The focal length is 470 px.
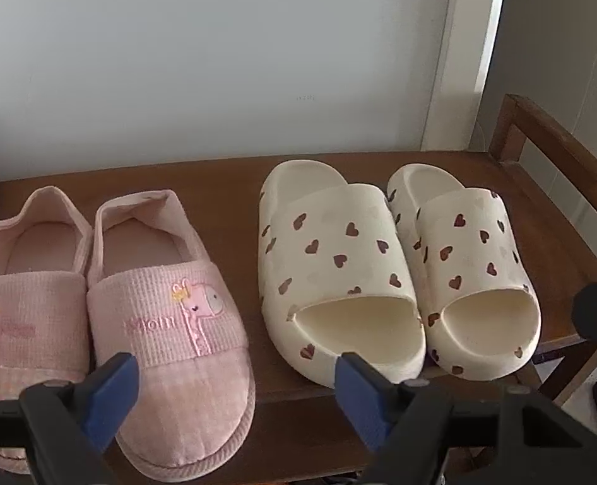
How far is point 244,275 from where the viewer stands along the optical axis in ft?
1.233

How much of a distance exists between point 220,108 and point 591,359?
1.604 feet

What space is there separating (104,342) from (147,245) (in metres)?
0.113

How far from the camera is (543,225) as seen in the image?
479mm

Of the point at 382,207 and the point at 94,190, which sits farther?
the point at 94,190

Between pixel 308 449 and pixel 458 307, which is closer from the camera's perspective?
pixel 458 307

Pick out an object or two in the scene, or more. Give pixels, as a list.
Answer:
- brown wooden shoe bench [185,180]

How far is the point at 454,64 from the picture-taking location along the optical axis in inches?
19.93

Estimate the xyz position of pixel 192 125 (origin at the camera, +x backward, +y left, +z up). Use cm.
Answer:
(-49.4, 11.5, 12.9)

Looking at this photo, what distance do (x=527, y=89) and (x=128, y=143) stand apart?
118.2cm

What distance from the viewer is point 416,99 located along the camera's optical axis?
542 millimetres

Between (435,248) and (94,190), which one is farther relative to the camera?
(94,190)

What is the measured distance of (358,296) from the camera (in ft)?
0.990

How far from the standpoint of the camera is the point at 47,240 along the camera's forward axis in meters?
0.330

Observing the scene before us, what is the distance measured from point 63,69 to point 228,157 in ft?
0.695

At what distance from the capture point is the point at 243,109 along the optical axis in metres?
0.496

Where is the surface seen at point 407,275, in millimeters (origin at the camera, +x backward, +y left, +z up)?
(-321, -76, -23)

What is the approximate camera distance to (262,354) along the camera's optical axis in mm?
321
